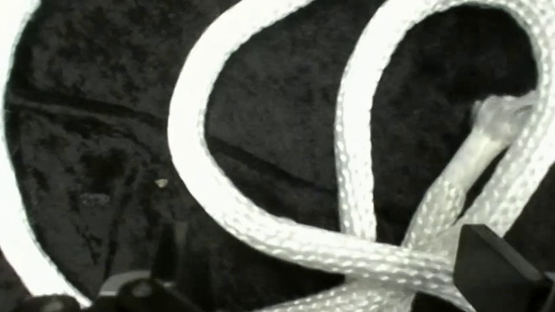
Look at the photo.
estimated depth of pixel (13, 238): 0.193 metres
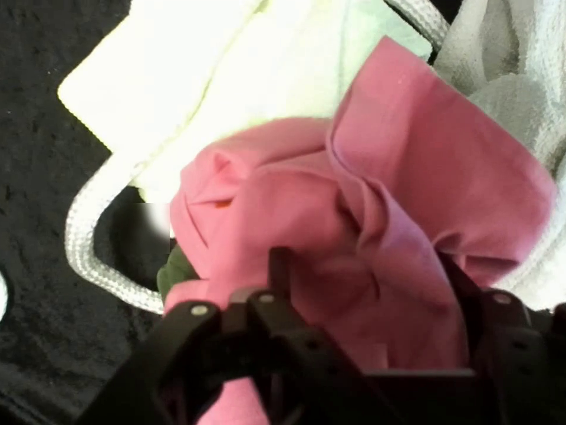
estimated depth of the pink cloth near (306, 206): 0.158 metres
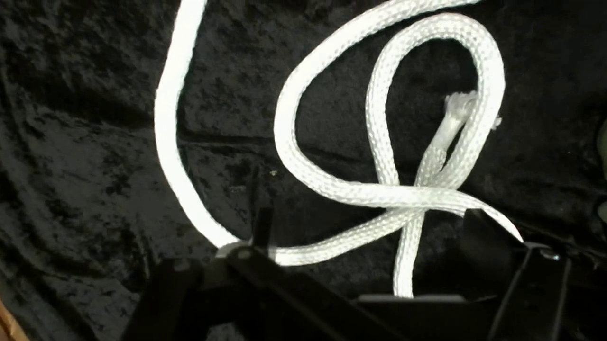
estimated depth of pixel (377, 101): 0.229 metres
